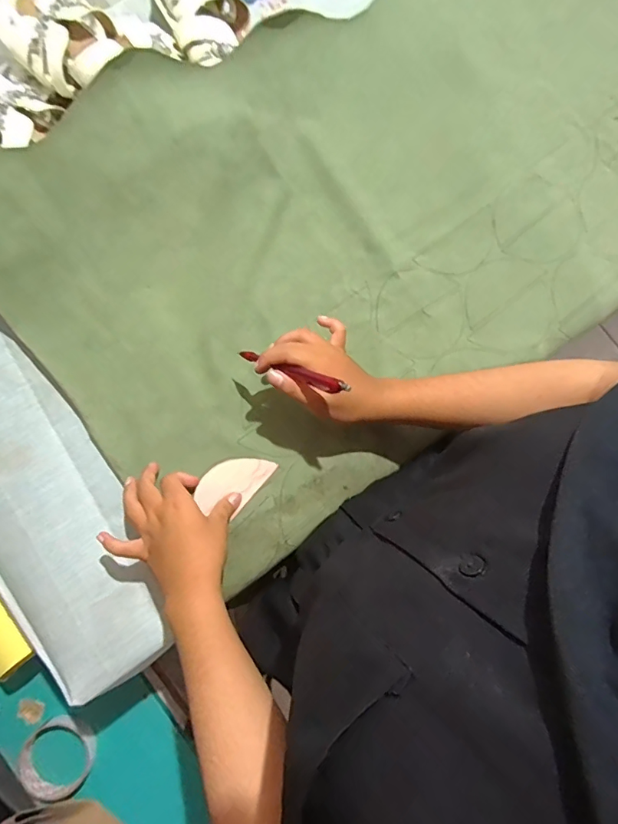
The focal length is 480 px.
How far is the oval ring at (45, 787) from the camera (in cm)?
57.7
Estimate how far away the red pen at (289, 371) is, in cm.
44.6
